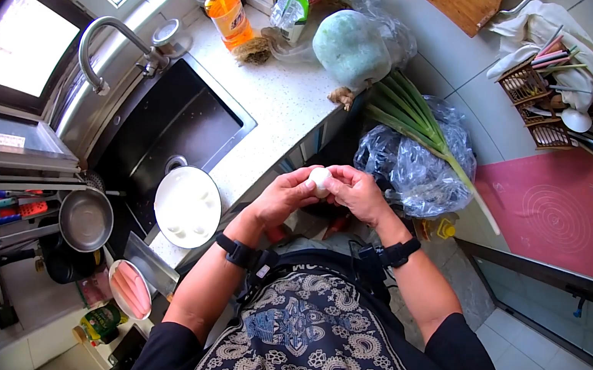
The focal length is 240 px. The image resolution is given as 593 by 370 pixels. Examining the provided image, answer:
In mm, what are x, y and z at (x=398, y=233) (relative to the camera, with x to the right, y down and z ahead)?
(164, 76, 346)

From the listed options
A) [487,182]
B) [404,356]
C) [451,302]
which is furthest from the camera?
[487,182]

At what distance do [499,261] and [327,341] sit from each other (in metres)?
1.185

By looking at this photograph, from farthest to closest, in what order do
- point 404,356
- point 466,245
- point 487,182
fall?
point 466,245 > point 487,182 > point 404,356

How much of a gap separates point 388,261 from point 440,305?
12.0cm

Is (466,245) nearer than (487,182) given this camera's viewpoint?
No

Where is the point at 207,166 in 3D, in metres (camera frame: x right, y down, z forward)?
(-0.225, -0.050, 0.562)

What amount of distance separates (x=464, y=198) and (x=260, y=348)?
634mm

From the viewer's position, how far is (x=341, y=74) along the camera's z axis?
46.9 centimetres

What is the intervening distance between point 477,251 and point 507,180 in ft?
2.356

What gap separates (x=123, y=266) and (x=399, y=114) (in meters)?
0.920

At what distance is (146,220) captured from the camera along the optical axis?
0.796 meters

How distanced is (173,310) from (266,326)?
0.479 ft

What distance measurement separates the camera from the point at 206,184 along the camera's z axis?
522mm

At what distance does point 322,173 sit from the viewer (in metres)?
0.401

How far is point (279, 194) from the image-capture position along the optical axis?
376mm

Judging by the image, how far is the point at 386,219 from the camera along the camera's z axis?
0.357 metres

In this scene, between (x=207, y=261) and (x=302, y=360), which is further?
(x=207, y=261)

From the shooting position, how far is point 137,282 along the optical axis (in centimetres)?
53.4

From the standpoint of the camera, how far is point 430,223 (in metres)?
1.247

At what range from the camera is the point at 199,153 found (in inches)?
31.31

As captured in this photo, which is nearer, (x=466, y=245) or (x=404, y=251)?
(x=404, y=251)

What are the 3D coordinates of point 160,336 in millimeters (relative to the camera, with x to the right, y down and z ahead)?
(-183, 193, 219)
